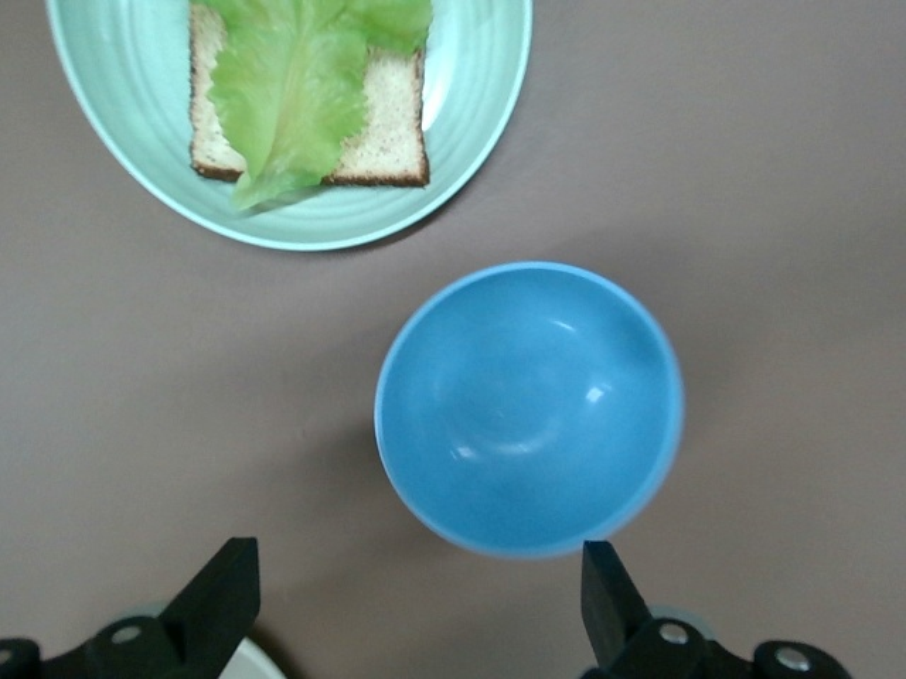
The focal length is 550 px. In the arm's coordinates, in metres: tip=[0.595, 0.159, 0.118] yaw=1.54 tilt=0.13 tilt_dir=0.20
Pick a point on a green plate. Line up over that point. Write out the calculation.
Green plate: at (121, 48)
Going straight down, the gripper lands at: (429, 427)
Offset right in the image ≈ -0.132 m
Offset up in the image ≈ 0.176 m
Image right, in the arm's axes = (cos(yaw), sin(yaw)) = (cos(1.54), sin(1.54)) = (0.031, 1.000)
Image up, in the arm's axes = (-sin(yaw), cos(yaw)) = (-1.000, 0.031)
Move = offset right * image right + offset up * image up = -0.132 * (0.031, 1.000) + 0.176 * (-1.000, 0.031) = (-0.180, -0.127) m
Goal = tip + move = (0.595, 0.159) + (-0.180, -0.127) = (0.415, 0.032) m
Distance to move = sqrt((-0.180)^2 + (-0.127)^2) = 0.220 m
Lined up already (within 0.02 m)? 0.220 >= 0.02, so no
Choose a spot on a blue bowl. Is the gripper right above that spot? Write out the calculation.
Blue bowl: at (530, 399)
Going straight down, the gripper lands at: (429, 427)
Offset right in the image ≈ 0.052 m
Offset up in the image ≈ 0.007 m
Image right, in the arm's axes = (cos(yaw), sin(yaw)) = (cos(1.54), sin(1.54)) = (0.031, 1.000)
Image up, in the arm's axes = (-sin(yaw), cos(yaw)) = (-1.000, 0.031)
Move = offset right * image right + offset up * image up = 0.052 * (0.031, 1.000) + 0.007 * (-1.000, 0.031) = (-0.005, 0.052) m
Goal = tip + move = (0.595, 0.159) + (-0.005, 0.052) = (0.590, 0.211) m
Distance to move = sqrt((-0.005)^2 + 0.052^2) = 0.052 m
Lined up (within 0.02 m)? 0.052 >= 0.02, so no
